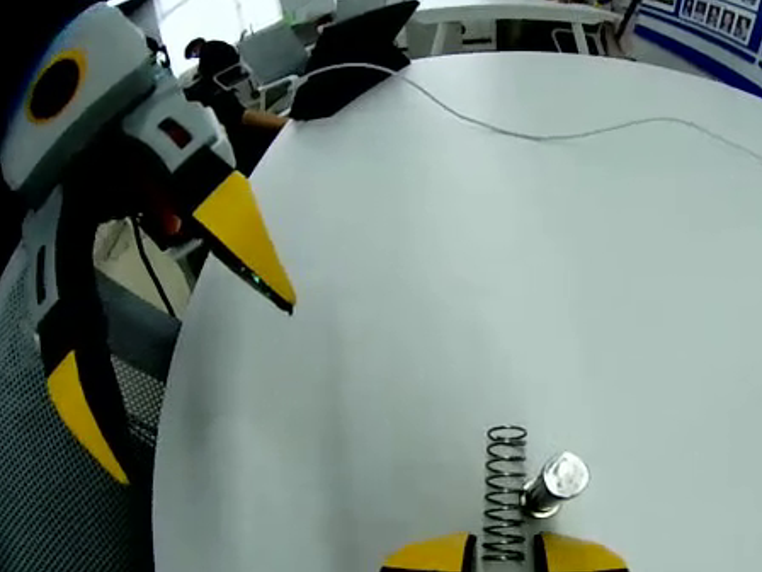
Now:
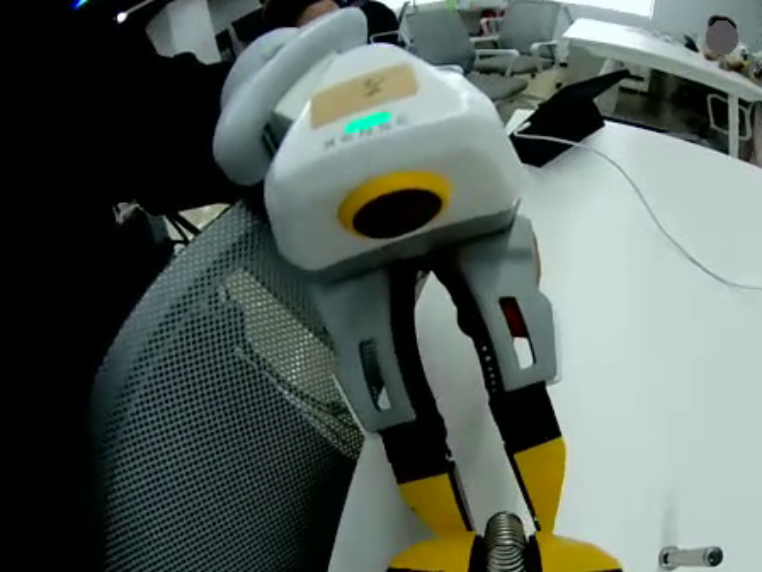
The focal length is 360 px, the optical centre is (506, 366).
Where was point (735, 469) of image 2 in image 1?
[615, 333]
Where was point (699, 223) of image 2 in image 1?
[513, 102]
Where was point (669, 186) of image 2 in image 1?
[476, 84]
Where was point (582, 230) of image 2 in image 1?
[365, 147]
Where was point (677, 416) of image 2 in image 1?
[497, 287]
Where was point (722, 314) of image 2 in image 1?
[547, 167]
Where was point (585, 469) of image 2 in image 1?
[367, 395]
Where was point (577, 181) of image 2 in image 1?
[368, 111]
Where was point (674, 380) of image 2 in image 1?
[484, 247]
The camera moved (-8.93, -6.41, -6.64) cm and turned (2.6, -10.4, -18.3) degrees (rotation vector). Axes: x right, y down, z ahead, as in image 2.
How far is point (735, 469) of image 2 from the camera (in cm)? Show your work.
Same point in image 1: (615, 333)
Lens distortion: too large to triangulate
Depth ≈ 22.4 cm
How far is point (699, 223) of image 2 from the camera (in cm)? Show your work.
Same point in image 1: (513, 102)
Lens distortion: too large to triangulate
Depth ≈ 36.5 cm
